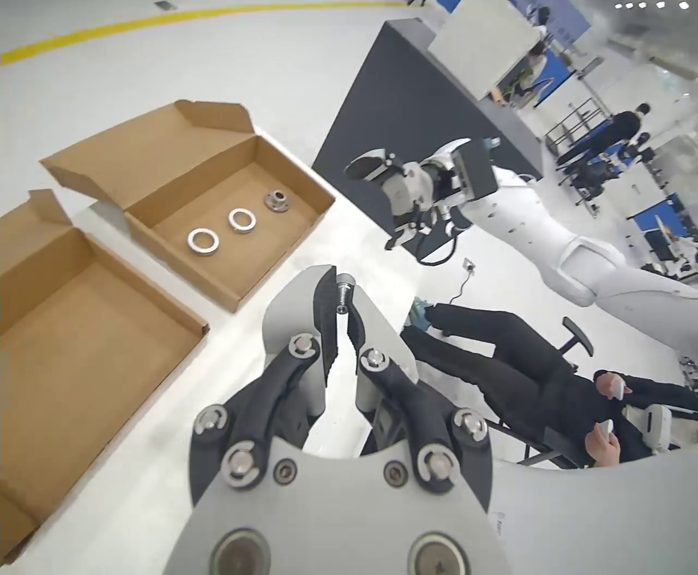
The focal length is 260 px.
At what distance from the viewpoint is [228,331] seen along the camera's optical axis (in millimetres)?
429

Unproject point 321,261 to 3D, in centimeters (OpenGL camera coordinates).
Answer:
(-4.1, 6.3, -57.1)

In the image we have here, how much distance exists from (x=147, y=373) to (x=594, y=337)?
3.87 metres

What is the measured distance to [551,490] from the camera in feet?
1.02

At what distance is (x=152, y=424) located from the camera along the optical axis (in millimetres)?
339

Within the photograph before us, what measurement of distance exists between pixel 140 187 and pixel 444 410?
1.777 feet

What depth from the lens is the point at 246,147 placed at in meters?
0.54

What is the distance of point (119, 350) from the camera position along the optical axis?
35.3cm

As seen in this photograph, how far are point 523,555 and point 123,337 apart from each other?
580 mm

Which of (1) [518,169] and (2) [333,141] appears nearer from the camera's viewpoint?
(1) [518,169]

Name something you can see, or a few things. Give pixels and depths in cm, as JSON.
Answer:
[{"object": "bolt", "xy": [342, 294], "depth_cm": 13.4}]

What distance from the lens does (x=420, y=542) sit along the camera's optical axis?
0.156 feet

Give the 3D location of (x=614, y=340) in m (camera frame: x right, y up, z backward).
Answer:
(3.361, -0.615, -2.966)

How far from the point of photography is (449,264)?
198.8cm

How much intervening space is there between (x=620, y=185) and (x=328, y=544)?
7.57m

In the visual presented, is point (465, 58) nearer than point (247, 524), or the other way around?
point (247, 524)

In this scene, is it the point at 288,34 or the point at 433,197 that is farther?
the point at 288,34

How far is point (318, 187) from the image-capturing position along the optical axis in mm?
560
